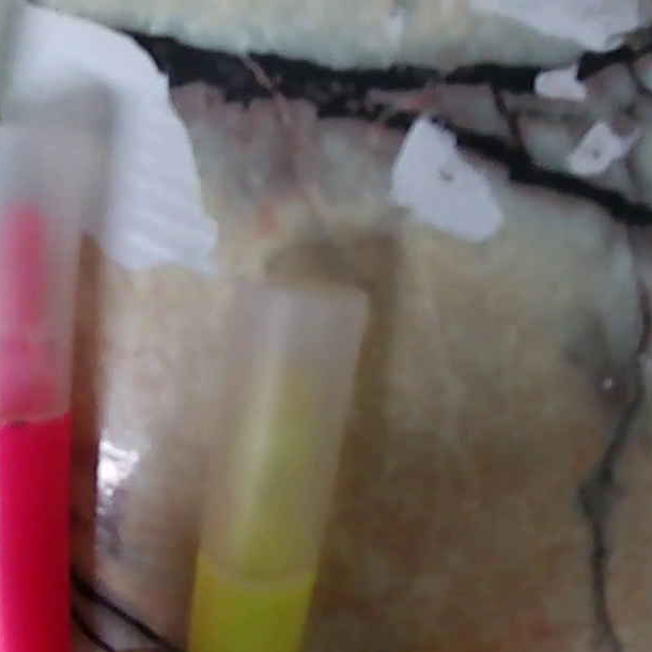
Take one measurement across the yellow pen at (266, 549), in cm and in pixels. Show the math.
True span ~ 1.5 cm
Edge pixels: (200, 540), (320, 558)
Span in the image = sqrt((320 - 200)**2 + (558 - 540)**2) = 121 px
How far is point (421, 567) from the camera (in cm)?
9.0
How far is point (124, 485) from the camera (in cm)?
9.4
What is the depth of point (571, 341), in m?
0.085
